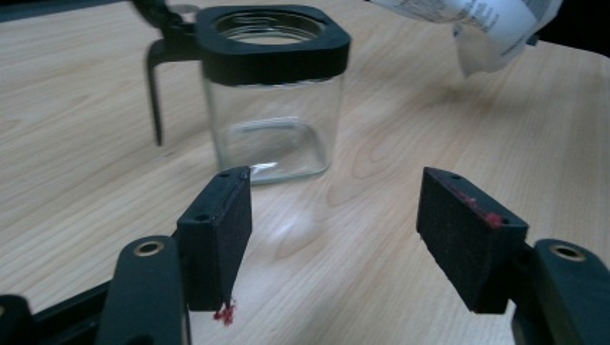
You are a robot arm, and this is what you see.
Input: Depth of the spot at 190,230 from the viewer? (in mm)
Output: 68 millimeters
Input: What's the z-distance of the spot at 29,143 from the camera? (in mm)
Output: 207 millimeters
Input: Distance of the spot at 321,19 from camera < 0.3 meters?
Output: Yes
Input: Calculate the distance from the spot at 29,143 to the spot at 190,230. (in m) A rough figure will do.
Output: 0.21 meters
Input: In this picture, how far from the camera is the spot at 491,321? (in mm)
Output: 135 millimeters
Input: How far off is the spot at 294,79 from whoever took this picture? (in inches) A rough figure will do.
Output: 6 inches
